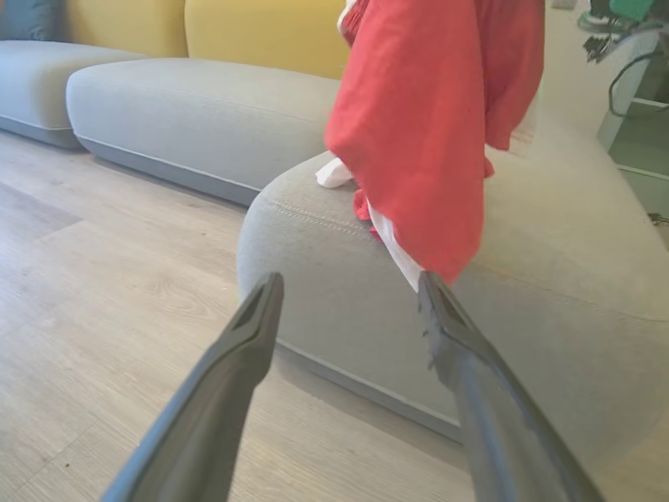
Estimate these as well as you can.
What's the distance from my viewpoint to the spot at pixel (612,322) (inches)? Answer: Roughly 12.3 in.
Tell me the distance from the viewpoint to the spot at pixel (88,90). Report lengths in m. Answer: 1.213 m.
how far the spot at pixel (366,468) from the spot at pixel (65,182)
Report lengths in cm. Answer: 137.3 cm or so.
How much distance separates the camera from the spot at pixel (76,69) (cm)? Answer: I'd say 136.0 cm.
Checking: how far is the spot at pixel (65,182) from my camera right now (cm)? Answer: That's 124.8 cm.
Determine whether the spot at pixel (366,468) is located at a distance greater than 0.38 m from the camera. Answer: Yes.
